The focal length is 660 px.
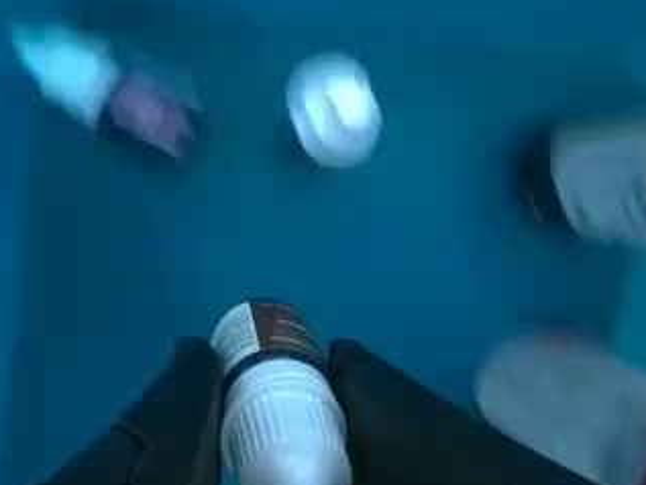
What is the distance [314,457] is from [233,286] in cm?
10.1

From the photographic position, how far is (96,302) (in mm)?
173

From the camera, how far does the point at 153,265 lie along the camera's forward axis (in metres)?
0.175

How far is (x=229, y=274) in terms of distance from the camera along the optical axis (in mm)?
179

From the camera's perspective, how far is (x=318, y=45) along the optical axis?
175 millimetres

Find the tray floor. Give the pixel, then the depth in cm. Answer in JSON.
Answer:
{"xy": [106, 267], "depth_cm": 17.3}

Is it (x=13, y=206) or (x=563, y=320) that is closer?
(x=13, y=206)

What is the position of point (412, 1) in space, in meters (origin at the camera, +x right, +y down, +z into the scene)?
(0.020, -0.056, 0.160)

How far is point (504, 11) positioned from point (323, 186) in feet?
0.195

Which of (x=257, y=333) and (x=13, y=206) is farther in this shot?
(x=13, y=206)

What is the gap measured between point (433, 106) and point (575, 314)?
7.0cm

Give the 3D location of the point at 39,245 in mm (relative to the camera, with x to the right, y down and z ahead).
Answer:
(-76, 1, 168)

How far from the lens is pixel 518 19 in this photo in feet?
0.545

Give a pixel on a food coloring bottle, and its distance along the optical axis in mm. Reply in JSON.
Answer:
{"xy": [274, 414], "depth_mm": 85}

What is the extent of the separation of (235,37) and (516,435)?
0.122 metres

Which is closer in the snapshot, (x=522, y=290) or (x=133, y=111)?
(x=133, y=111)

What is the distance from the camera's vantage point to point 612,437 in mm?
140

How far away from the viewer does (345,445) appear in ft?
0.296

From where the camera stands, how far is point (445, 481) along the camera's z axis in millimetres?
65
